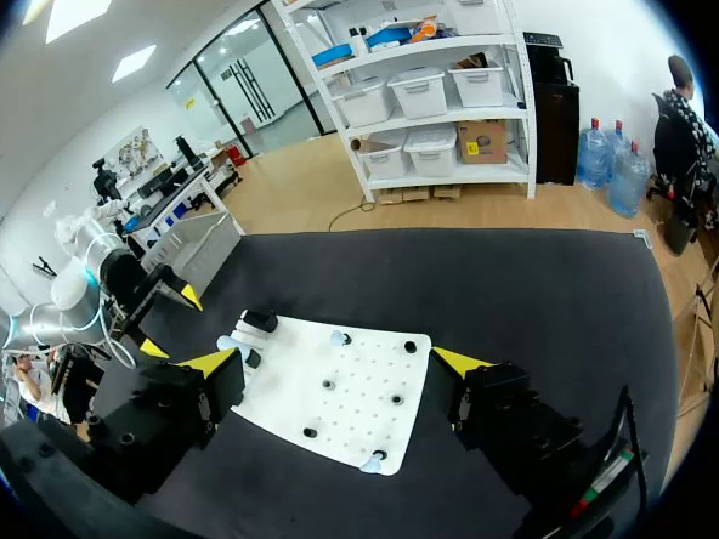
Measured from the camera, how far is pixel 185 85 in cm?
291.9

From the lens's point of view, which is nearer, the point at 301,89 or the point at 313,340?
the point at 313,340

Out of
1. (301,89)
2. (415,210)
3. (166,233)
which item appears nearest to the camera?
(166,233)

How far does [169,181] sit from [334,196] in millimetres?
1453

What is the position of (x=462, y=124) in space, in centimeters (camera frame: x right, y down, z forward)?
(63.4, -86.6, 128.3)

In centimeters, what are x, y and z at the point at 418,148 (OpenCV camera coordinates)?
(35.7, -70.9, 137.4)

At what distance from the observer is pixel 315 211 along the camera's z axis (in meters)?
2.046

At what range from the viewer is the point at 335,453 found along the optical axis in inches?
8.46

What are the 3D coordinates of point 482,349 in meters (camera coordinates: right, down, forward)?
(0.134, 0.086, 0.247)

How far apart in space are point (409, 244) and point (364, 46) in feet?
4.285

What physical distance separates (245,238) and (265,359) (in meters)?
0.356

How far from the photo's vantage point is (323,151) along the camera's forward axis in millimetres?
2942

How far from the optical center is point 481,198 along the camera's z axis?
1.492 metres

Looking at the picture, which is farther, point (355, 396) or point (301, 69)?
point (301, 69)

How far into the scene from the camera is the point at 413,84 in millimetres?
1023

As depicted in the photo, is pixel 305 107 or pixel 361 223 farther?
pixel 305 107

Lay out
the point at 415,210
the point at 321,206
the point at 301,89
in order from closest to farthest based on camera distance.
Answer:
the point at 415,210 → the point at 321,206 → the point at 301,89

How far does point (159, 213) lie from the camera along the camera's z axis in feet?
4.535

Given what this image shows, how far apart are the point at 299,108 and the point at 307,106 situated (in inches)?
6.24

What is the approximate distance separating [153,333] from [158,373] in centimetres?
61.0

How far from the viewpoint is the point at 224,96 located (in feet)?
10.254

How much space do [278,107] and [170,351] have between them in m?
3.953

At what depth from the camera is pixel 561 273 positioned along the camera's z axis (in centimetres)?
25.8
